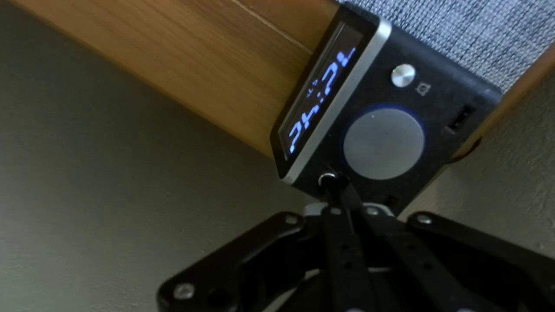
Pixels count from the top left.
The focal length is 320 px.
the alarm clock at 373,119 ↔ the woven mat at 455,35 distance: 9.4 centimeters
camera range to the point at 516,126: 29.9 centimeters
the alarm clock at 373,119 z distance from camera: 15.5 centimeters
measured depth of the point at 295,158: 17.4 centimeters
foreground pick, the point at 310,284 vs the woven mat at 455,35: The point at 310,284
